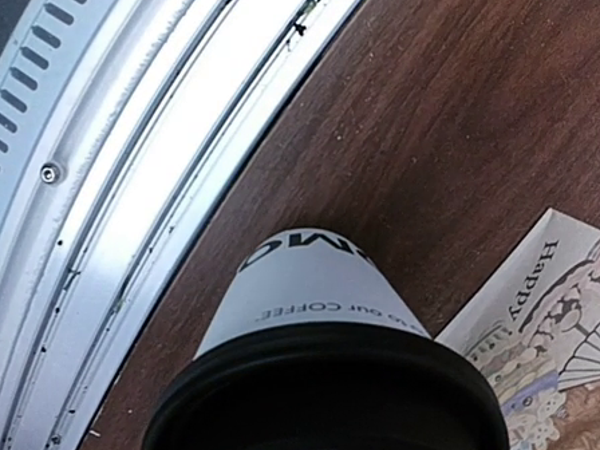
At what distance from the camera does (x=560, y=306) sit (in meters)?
0.165

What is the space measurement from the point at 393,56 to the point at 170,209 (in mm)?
119

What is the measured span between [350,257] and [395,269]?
67 mm

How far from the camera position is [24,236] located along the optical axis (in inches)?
7.75

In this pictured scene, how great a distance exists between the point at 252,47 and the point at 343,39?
0.039 meters

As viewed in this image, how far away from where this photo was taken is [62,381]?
0.726 feet

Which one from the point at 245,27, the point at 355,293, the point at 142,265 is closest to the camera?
the point at 355,293

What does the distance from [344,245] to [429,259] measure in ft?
0.203

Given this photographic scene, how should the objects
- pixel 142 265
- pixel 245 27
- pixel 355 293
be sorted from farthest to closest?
pixel 142 265 > pixel 245 27 > pixel 355 293

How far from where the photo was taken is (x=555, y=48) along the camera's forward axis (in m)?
0.188

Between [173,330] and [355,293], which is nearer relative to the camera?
[355,293]

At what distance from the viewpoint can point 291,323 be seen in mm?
89

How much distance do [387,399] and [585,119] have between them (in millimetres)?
199

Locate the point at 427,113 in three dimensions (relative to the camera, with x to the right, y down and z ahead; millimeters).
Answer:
(57, -51, 195)

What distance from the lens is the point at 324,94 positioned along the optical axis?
0.190 metres

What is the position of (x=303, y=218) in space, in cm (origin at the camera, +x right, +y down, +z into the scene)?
(0.2, -0.3, 20.4)

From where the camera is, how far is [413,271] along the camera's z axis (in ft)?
0.707

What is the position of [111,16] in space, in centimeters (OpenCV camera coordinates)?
(-8.2, -9.1, 17.3)

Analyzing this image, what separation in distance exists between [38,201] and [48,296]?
0.050 metres

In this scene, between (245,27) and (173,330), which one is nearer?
(245,27)

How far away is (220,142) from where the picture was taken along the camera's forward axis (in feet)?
0.633

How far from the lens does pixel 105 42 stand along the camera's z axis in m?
0.176

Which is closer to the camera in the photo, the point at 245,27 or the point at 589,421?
the point at 589,421
